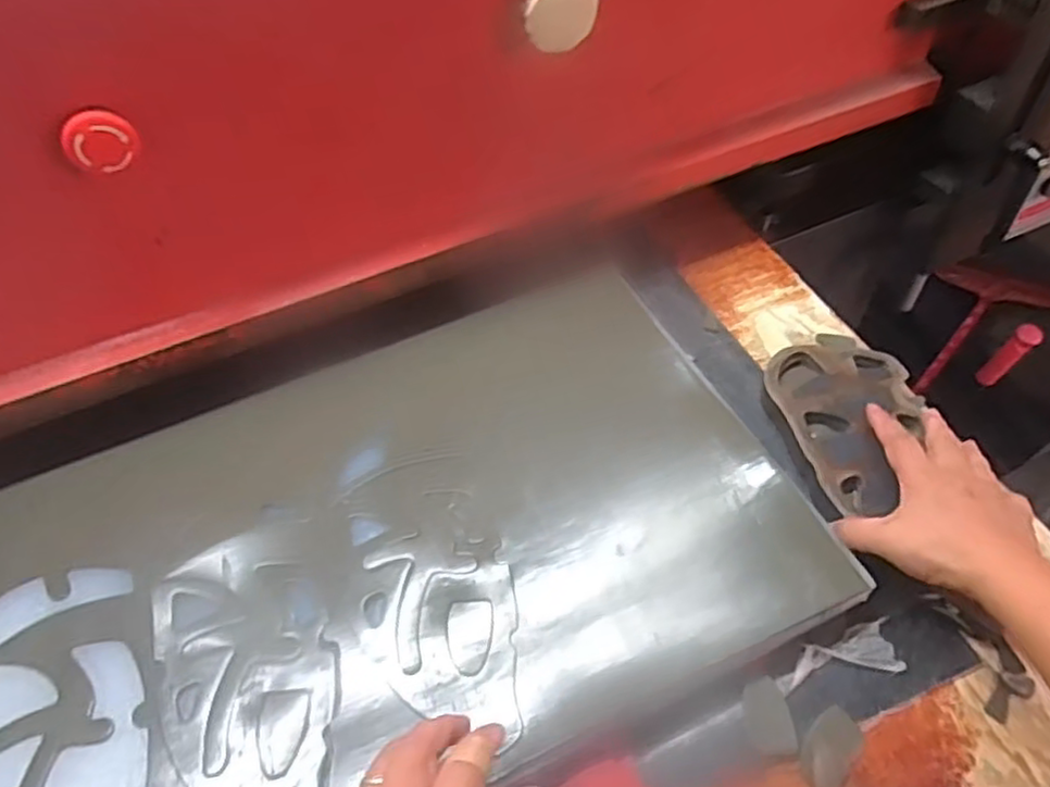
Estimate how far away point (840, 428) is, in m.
0.55
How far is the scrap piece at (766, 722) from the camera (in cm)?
43.7
